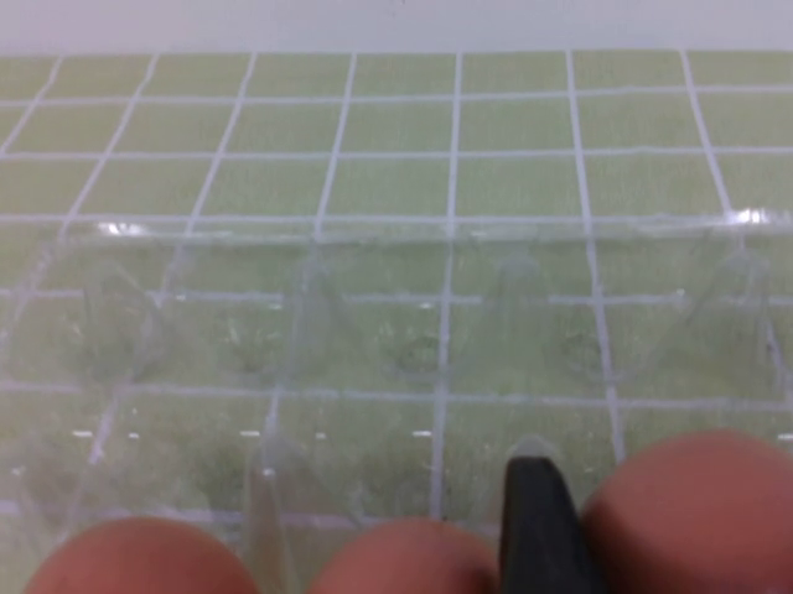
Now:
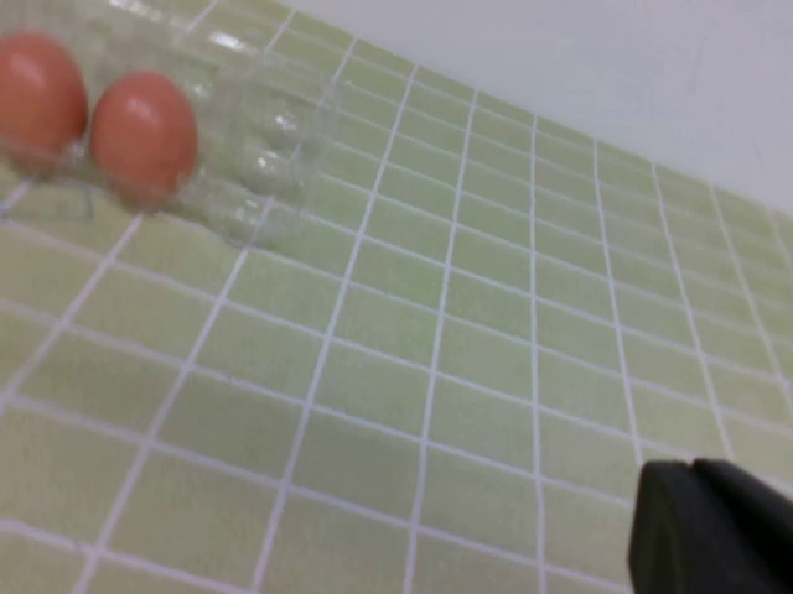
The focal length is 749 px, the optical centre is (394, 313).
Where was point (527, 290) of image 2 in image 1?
out of view
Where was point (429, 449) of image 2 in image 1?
out of view
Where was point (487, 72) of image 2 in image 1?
out of view
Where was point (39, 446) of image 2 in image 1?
out of view
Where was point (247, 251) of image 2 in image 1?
out of view
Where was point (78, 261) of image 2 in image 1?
out of view
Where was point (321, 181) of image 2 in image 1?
out of view
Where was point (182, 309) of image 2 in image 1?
out of view
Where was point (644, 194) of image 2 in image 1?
out of view
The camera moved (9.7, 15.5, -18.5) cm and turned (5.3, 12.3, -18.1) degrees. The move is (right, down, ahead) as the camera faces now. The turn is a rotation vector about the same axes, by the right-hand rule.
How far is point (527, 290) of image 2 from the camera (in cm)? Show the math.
In image 1: out of view, so can't triangulate
Depth ≈ 40.5 cm
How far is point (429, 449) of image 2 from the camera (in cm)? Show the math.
In image 1: out of view, so can't triangulate
Depth ≈ 30.3 cm
